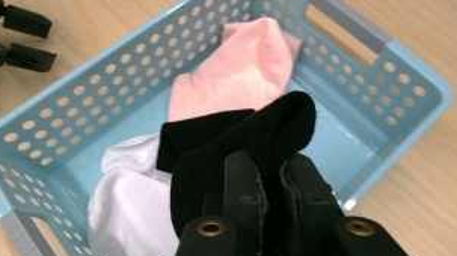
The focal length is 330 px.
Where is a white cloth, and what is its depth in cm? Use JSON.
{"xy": [133, 241], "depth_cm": 26.9}
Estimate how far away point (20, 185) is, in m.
0.237
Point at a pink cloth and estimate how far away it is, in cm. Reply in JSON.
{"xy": [240, 77], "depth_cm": 32.7}
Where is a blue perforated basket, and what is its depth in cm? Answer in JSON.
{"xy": [382, 100], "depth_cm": 28.8}
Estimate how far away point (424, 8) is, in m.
0.374
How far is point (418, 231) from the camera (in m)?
0.283
